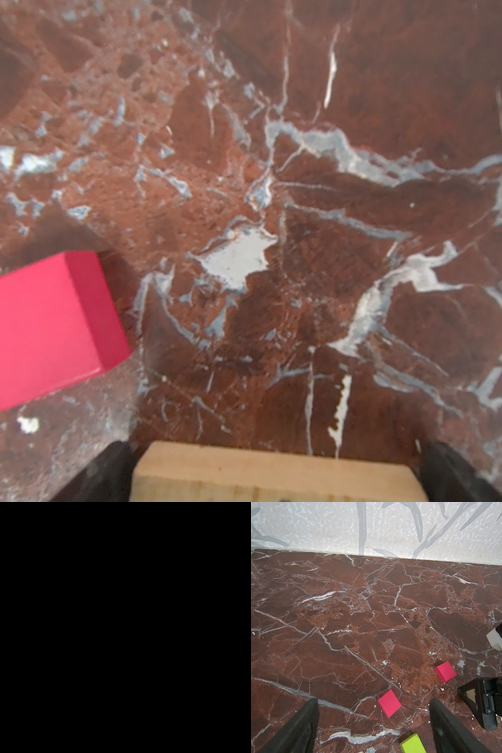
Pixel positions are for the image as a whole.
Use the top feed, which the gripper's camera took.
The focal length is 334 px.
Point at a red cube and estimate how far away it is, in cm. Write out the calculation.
Pixel: (42, 327)
Opposite edges: (20, 268), (67, 386)
Size in the image = √((67 - 20)² + (386 - 268)²) = 127 px
Real size ≈ 3.0 cm
Depth = focal length · real size / size in the image = 334 · 3.0 / 127 = 7.9 cm
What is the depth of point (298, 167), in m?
0.093
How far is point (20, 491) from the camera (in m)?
0.101
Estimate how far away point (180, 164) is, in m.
0.094
